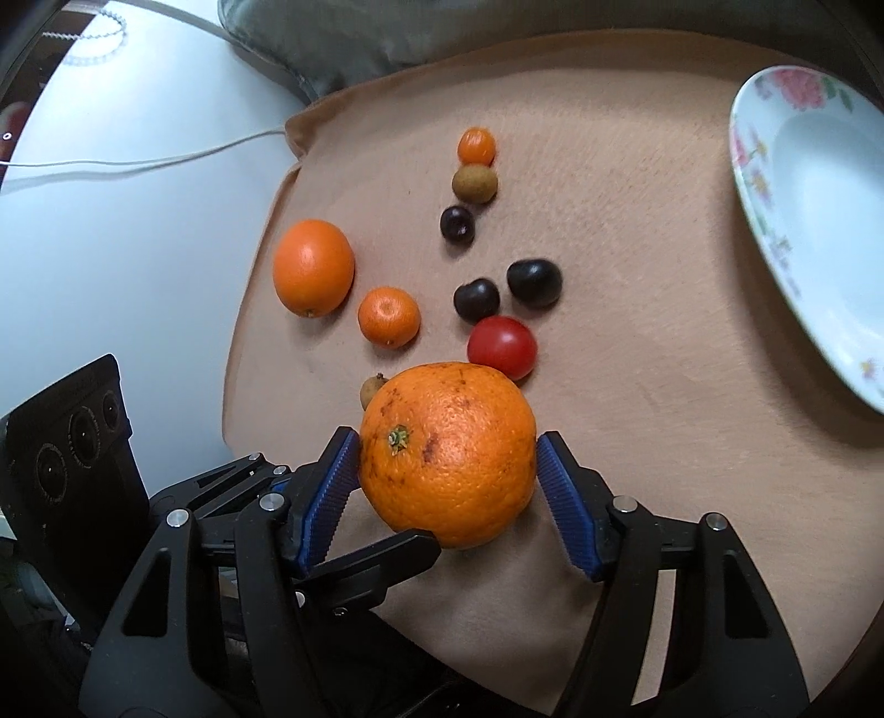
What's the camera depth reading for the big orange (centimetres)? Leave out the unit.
10.1
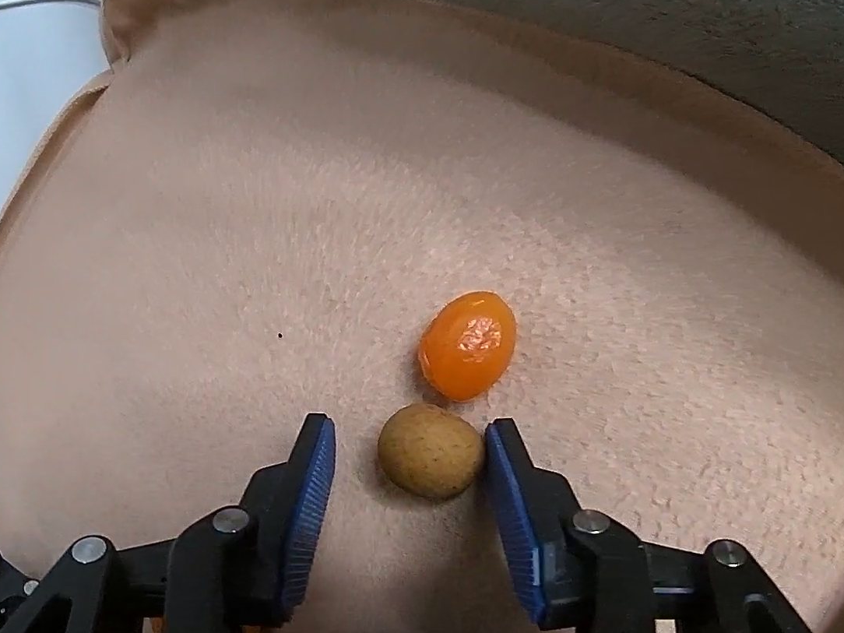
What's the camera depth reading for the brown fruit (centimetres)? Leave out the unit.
11.1
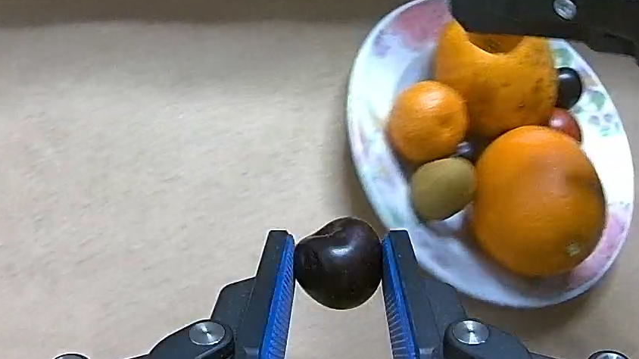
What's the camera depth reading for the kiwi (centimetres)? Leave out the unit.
19.3
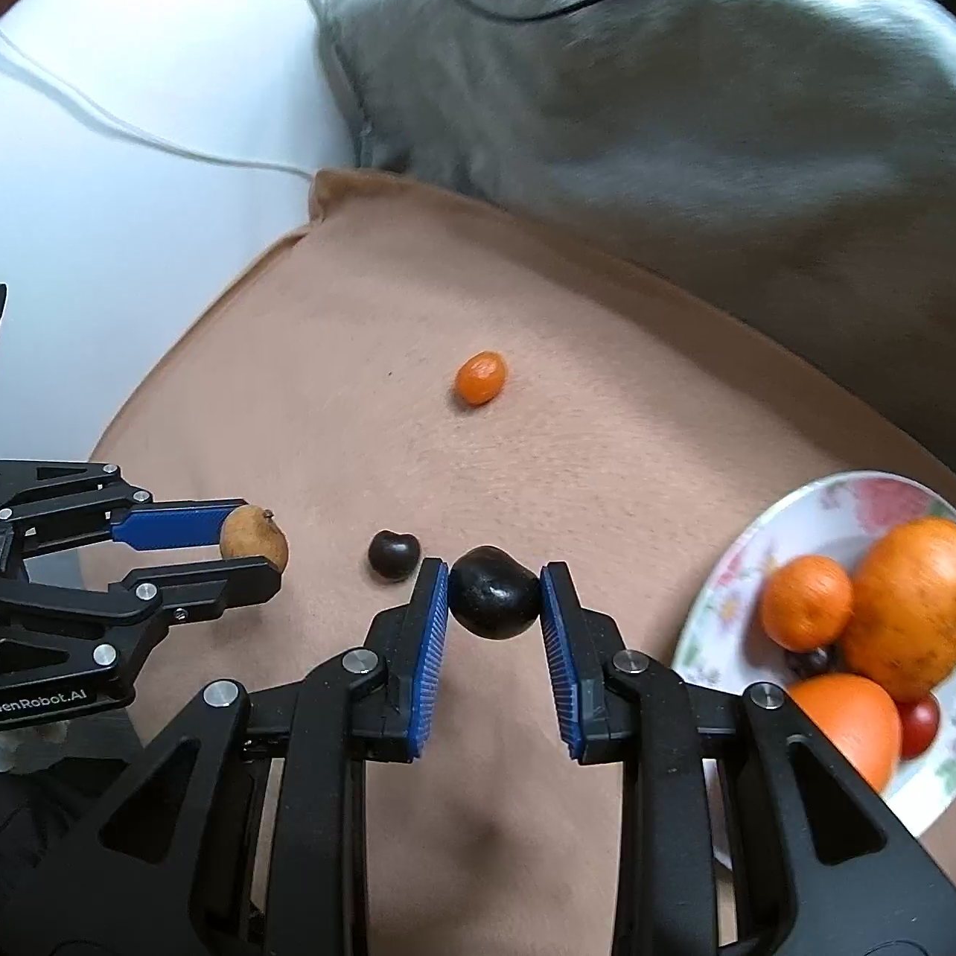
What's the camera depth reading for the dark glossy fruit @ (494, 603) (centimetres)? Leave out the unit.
11.0
